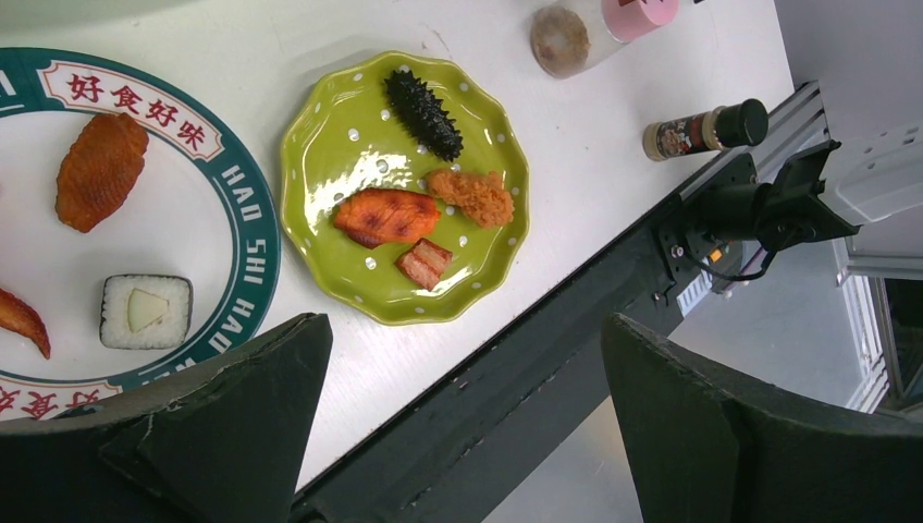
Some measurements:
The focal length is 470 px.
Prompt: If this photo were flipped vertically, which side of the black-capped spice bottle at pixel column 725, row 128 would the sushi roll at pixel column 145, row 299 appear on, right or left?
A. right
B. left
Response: B

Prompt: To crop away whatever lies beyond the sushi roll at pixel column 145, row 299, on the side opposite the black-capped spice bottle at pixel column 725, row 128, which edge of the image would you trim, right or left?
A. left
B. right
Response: A

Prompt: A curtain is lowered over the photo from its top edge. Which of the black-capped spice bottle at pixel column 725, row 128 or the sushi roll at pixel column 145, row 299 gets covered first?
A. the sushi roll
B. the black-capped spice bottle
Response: B

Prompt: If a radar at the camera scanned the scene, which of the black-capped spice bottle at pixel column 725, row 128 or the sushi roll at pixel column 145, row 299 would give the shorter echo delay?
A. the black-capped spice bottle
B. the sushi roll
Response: B

